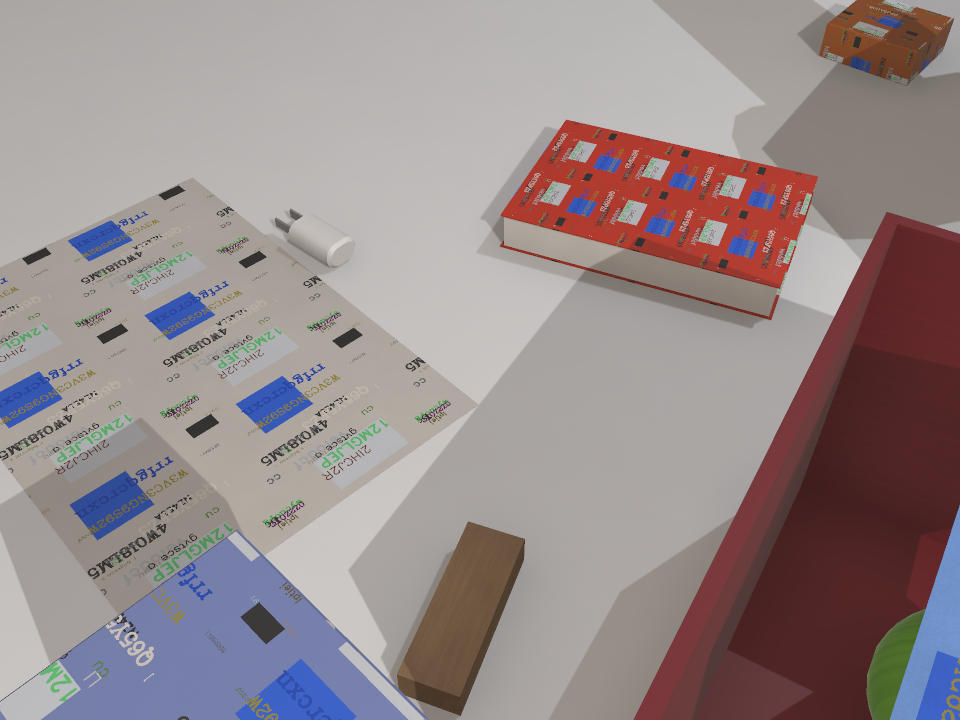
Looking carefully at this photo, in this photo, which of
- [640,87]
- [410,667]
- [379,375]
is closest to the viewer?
[410,667]

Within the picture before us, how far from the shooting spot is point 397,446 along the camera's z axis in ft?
1.731

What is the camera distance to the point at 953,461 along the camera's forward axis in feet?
1.456

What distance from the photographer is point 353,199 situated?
0.682m

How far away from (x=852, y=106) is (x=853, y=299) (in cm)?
46.6

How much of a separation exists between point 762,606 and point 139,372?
1.181ft

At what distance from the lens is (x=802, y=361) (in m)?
0.570

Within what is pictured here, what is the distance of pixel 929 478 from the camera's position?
0.457 meters

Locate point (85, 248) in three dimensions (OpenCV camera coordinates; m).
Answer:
(-0.258, -0.073, 0.646)

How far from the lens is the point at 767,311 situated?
0.593m

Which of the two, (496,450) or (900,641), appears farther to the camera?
(496,450)

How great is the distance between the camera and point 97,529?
1.614ft

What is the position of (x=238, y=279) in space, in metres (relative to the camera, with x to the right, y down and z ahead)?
(-0.152, -0.051, 0.624)

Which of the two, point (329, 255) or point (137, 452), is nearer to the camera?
point (137, 452)

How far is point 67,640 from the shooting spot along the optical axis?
450 millimetres

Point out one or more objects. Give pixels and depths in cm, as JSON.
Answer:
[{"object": "book", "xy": [662, 216], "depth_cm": 62.3}]

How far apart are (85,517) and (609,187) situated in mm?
372

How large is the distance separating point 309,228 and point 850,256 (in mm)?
347
